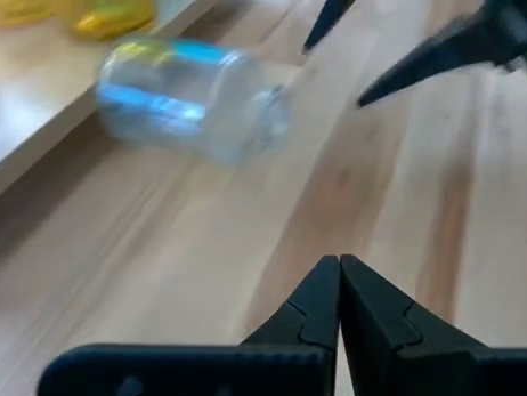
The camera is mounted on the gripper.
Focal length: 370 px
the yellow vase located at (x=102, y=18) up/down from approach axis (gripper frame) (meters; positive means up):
0.087
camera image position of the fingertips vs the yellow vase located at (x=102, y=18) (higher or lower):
lower
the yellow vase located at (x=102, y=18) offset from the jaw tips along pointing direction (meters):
0.145
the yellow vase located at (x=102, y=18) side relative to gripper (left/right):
left
